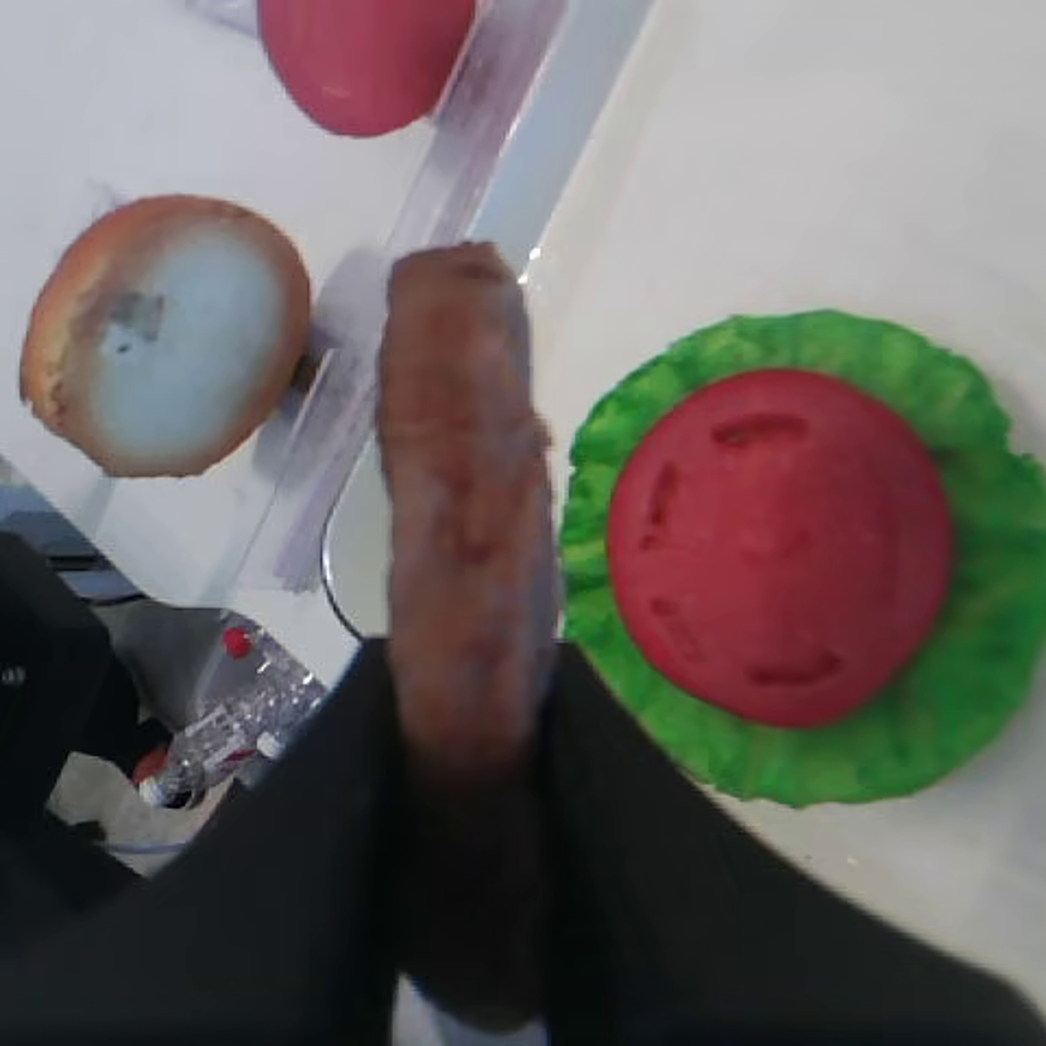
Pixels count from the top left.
Question: Measured side to side, is the tomato slice near (781, 524) larger than 200 mm? True or false?
Answer: False

Question: I'd like the distance from the camera to the tomato slice near (781, 524). A rough figure will do.
Answer: 253 mm

